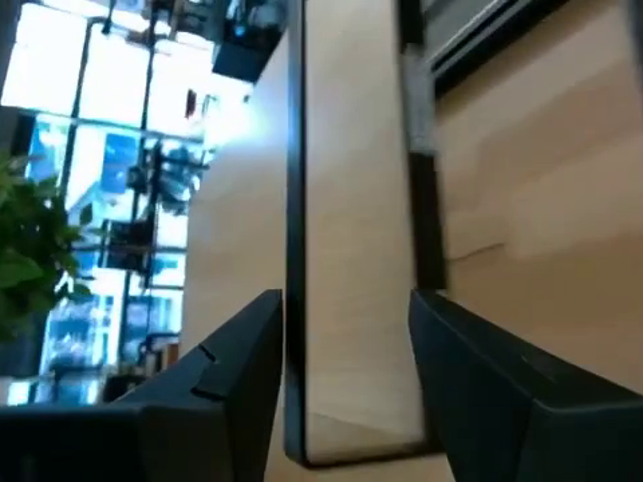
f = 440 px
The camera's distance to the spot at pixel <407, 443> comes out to 0.10 meters.
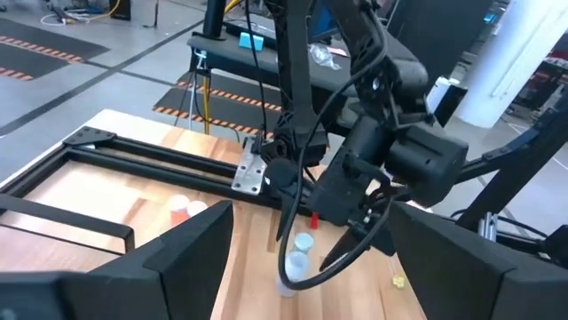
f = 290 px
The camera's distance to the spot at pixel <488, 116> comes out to 3.86 meters.
